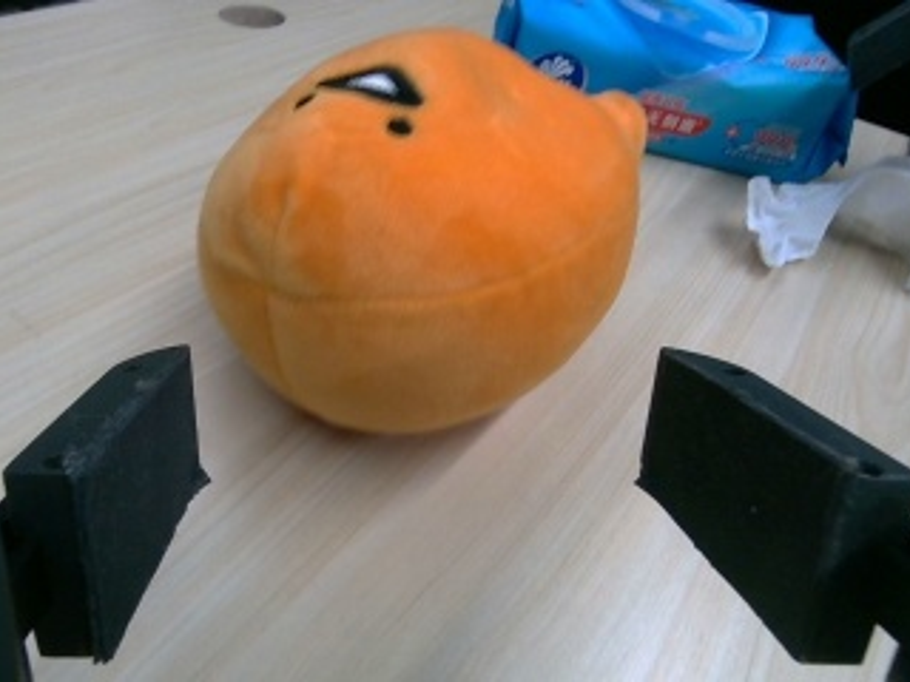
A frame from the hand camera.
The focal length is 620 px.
how wide would u say the orange plush toy is
About 4.2 inches.
I want the one farther from the camera, the white wipe or the orange plush toy.
The white wipe.
